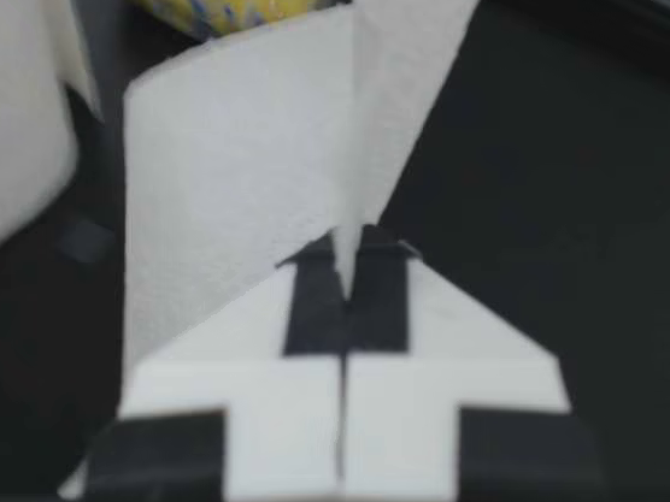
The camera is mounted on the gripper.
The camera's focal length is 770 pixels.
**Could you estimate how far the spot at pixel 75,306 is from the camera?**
0.342 meters

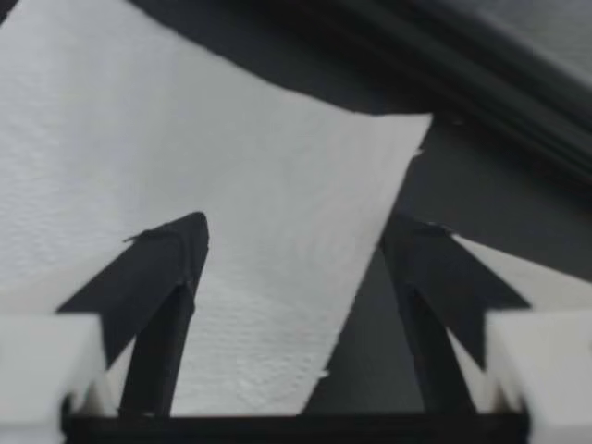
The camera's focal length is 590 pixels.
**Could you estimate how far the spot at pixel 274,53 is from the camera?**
0.212 meters

